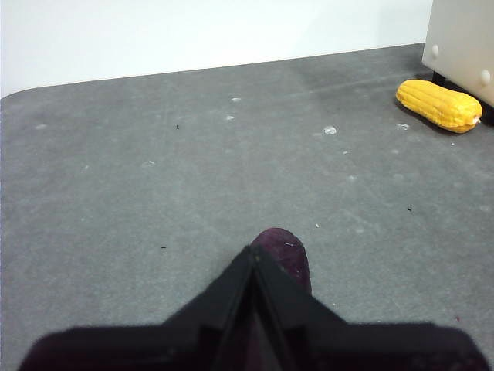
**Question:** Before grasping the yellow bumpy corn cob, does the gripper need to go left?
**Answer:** no

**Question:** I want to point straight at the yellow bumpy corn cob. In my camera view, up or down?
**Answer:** up

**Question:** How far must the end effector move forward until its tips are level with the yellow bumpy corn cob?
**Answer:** 29.7 centimetres

